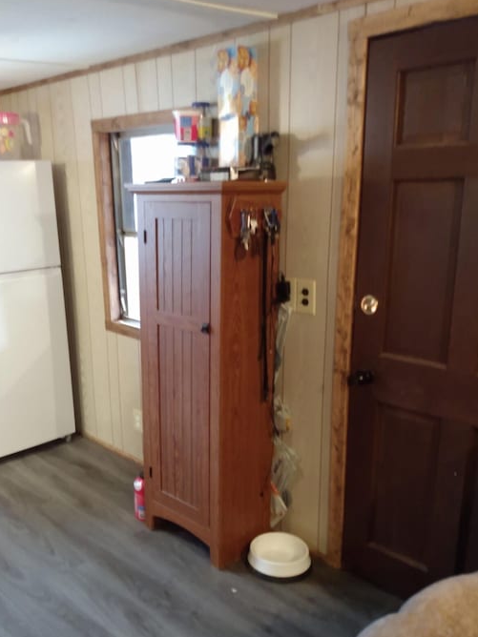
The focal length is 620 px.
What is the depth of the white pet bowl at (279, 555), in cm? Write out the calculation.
Edges: (247, 555), (310, 555)
Actual span ≈ 26.8 cm
Apparent span = 310 - 247 = 63 px
Depth = focal length × actual span / apparent span = 620 × 26.8 / 63 = 263.7 cm
